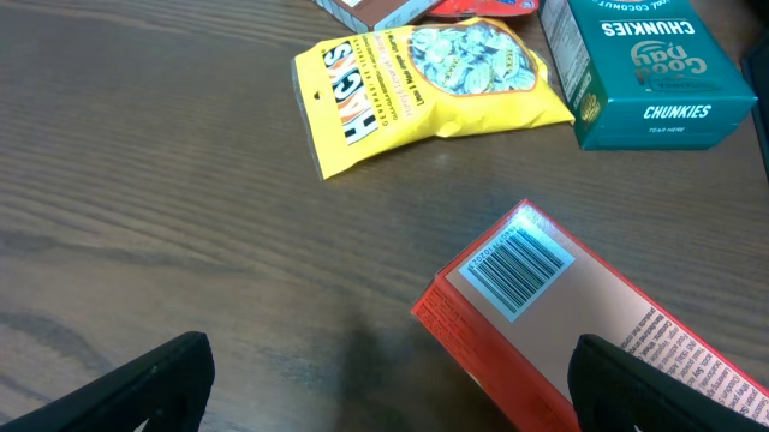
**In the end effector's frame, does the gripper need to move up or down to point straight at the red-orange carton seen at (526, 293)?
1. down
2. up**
1

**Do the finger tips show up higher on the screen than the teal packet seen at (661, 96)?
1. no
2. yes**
1

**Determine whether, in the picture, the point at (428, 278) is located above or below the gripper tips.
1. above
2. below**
1

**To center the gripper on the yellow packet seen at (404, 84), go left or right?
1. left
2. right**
2

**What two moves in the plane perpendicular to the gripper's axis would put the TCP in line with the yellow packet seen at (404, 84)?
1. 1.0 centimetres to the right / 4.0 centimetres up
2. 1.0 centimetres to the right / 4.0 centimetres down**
1

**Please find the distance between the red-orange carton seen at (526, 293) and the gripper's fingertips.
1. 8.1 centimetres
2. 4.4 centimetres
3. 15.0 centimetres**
1

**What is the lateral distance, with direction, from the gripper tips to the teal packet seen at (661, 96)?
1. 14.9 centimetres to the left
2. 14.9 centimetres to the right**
2

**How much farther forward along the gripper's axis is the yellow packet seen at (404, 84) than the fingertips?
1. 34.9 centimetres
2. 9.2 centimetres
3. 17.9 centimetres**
3

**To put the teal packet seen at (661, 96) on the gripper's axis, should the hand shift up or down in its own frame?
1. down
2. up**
2

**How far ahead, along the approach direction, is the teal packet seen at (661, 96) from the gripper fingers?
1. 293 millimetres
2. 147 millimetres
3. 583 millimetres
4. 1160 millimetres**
2

